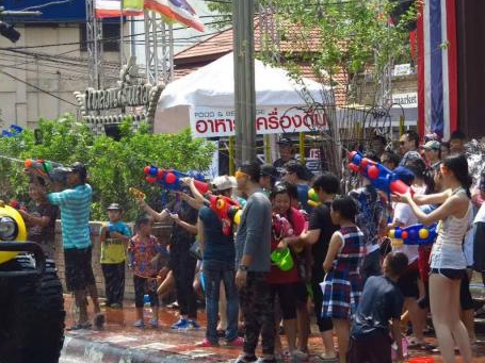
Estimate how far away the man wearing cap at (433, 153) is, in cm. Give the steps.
Edge pixels: (433, 139), (433, 169)
Physical size ≈ 32.8 cm
Size in pixels = 169 − 139 = 30 px
Focal length ≈ 1200 px
Distance from the camera = focal length × physical size ÷ size in pixels = 1200 × 32.8 ÷ 30 = 1312.0 cm
